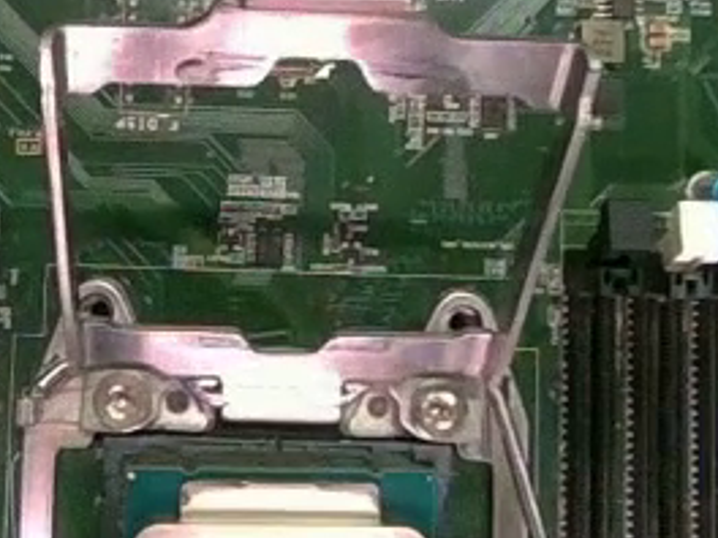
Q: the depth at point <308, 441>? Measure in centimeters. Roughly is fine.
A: 16
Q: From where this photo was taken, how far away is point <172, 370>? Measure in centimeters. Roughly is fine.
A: 16
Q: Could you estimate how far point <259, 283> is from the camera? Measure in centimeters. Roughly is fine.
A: 17
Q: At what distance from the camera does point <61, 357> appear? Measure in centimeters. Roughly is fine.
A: 16
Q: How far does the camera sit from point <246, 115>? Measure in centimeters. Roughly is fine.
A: 16
